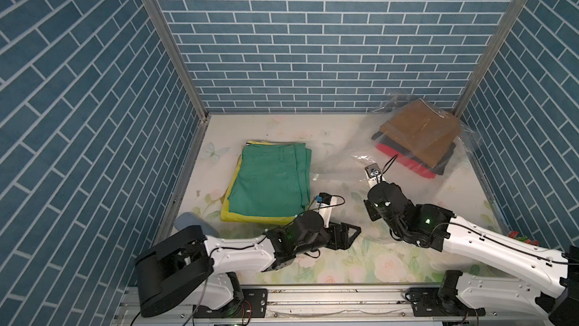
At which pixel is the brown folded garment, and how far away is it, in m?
(419, 127), 1.076 m
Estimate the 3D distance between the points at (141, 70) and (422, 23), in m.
0.95
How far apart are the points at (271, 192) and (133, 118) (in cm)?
47.4
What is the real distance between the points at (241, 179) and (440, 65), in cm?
88.6
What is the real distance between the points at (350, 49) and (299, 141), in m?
0.42
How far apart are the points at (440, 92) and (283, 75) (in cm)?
69.8
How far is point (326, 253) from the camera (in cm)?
84.4
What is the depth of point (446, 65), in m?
1.08
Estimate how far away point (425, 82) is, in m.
1.15
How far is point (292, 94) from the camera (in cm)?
119.2
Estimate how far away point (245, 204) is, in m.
0.86
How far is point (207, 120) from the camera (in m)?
1.24
